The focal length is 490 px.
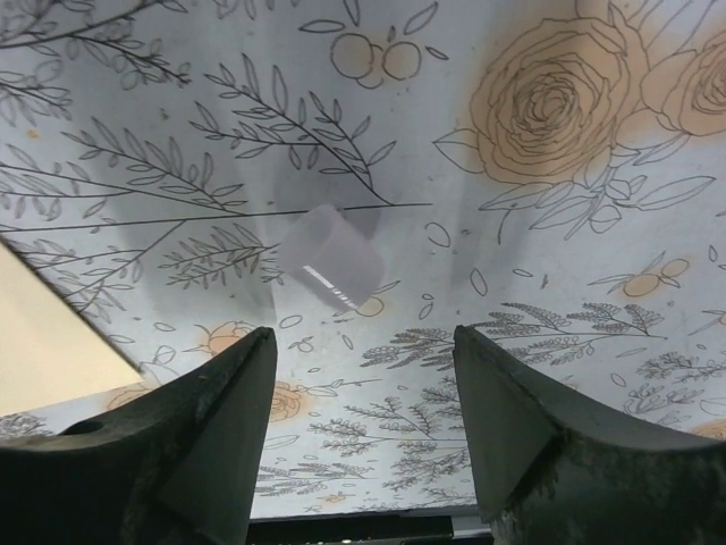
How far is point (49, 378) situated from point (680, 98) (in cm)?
20.2

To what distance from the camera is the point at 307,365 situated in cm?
17.4

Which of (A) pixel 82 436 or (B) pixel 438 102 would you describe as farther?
(B) pixel 438 102

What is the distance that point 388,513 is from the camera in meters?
0.28

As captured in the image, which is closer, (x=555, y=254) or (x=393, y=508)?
(x=555, y=254)

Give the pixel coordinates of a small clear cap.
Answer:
[331, 257]

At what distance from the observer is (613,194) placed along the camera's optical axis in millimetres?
133

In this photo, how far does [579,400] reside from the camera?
8.9 cm

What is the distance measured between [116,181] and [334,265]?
0.06m

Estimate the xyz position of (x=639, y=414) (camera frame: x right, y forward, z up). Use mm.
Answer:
(125, 219, -65)

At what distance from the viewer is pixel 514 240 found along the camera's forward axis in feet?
0.46

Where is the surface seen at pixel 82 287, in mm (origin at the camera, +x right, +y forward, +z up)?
(-81, 140, -4)

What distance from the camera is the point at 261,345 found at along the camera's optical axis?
5.05 inches

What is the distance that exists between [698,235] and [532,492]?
0.11m

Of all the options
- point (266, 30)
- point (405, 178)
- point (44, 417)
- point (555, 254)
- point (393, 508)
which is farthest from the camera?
point (393, 508)

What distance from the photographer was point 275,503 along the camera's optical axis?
254 millimetres

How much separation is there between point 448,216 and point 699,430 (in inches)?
7.80

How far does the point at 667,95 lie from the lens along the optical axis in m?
0.11
